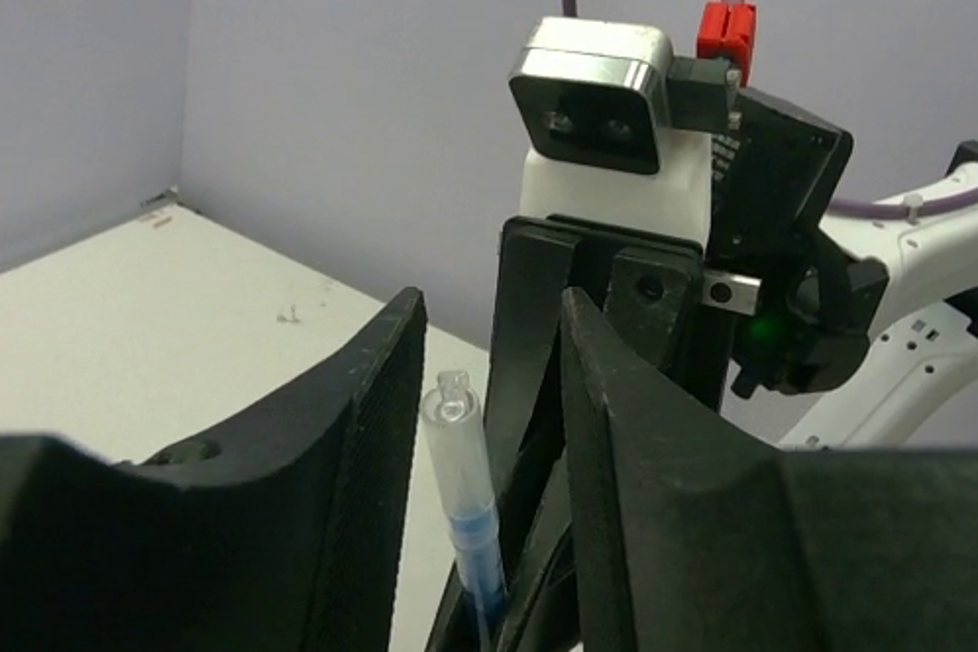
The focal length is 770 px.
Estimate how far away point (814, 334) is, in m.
0.319
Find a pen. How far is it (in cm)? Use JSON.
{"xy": [458, 476], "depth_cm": 14.9}
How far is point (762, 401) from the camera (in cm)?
81.0
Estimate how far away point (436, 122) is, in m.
0.854
